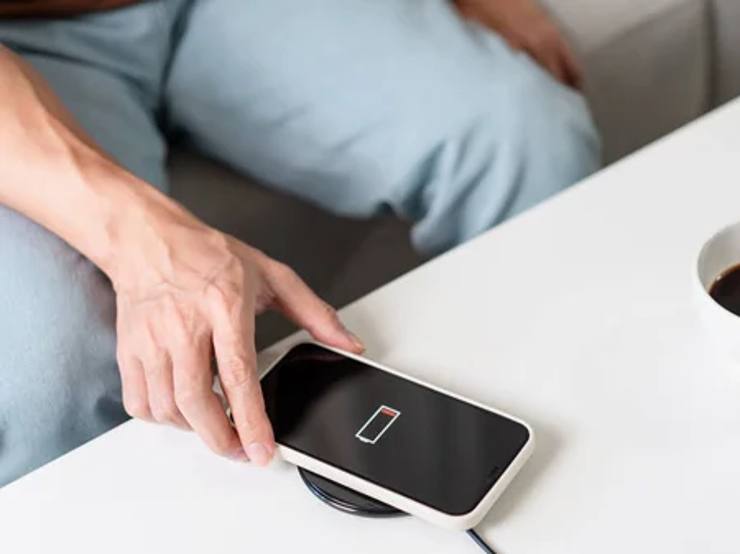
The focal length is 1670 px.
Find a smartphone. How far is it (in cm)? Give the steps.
Location: (392, 434)
Edge pixels: (260, 382), (510, 480)
Size in pixels = sqrt((510 - 260)**2 + (480 - 382)**2) = 269 px
Physical size ~ 13.7 cm
Distance from the camera = focal length * physical size / size in pixels = 1670 * 13.7 / 269 = 85.1 cm
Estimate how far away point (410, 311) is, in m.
0.929
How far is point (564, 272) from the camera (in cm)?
94.6
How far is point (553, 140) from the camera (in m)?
1.178
